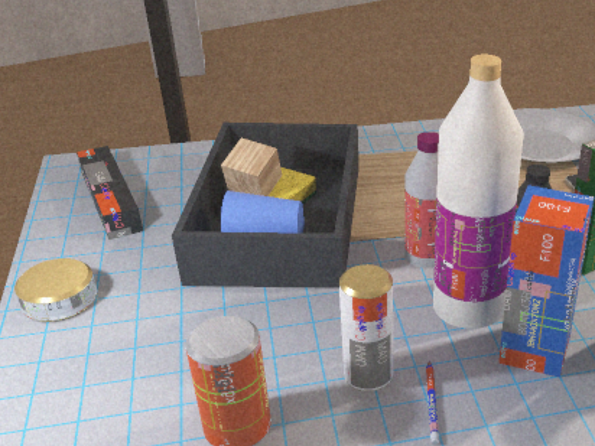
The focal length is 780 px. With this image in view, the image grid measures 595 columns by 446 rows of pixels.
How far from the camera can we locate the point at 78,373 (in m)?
0.883

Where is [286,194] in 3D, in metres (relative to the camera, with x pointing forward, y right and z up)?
(1.102, -0.013, 0.040)

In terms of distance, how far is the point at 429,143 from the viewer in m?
0.907

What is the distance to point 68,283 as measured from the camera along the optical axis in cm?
96.1

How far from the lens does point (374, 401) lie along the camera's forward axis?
80.5 cm

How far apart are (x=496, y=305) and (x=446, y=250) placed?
3.77 inches

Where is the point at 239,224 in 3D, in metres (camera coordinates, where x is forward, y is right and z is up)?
(0.988, -0.069, -0.002)

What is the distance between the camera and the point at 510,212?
0.813 m

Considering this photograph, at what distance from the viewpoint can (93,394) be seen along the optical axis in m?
0.853

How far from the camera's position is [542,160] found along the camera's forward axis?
1.153 m

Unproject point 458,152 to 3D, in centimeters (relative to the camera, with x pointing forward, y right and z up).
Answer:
(77.1, 16.2, 7.2)

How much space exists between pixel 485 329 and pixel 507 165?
214 millimetres

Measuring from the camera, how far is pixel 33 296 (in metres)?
0.946

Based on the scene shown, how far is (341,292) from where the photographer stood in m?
0.761
